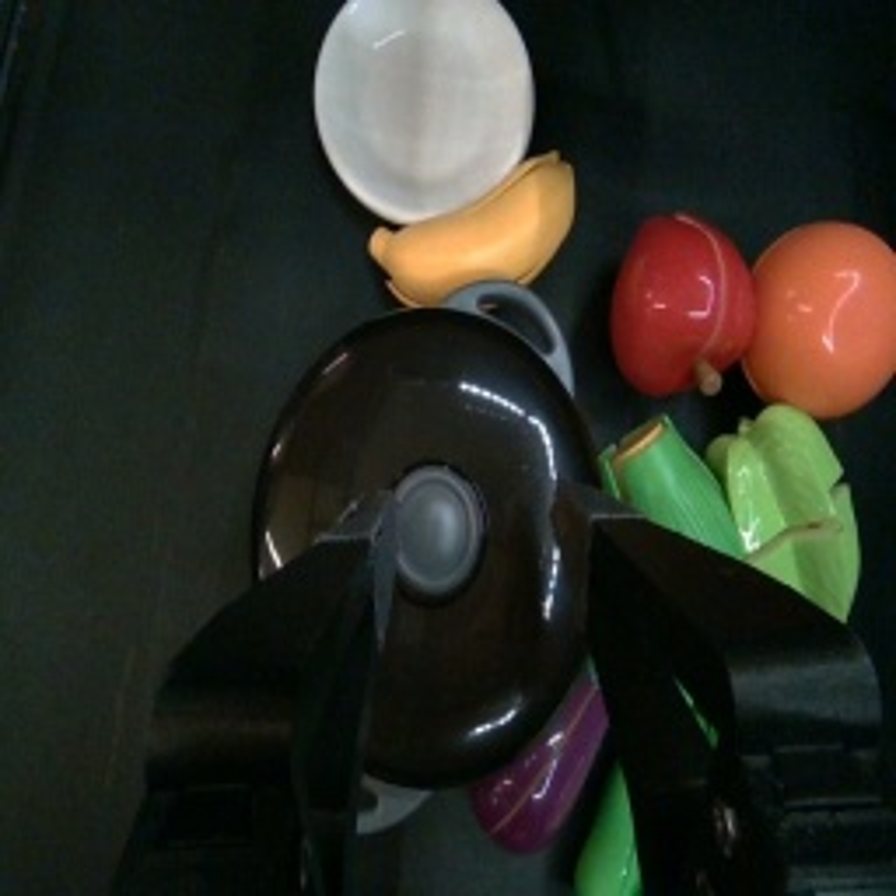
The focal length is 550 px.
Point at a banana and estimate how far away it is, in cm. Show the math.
Location: (481, 232)
Endpoints: (393, 282), (575, 200)
Apparent size = sqrt((575 - 393)^2 + (282 - 200)^2) = 200 px
Real size: about 8.0 cm
Depth = focal length * real size / apparent size = 550 * 8.0 / 200 = 22.0 cm
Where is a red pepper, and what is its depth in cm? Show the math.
Location: (680, 299)
Endpoints: (610, 306), (754, 306)
Apparent size = 754 - 610 = 144 px
Real size: about 5.3 cm
Depth = focal length * real size / apparent size = 550 * 5.3 / 144 = 20.2 cm
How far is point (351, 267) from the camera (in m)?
0.247
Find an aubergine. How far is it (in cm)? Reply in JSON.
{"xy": [544, 778], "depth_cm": 18.6}
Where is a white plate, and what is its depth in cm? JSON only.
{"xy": [425, 89], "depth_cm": 25.3}
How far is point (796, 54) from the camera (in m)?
0.273
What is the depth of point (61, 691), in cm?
21.5
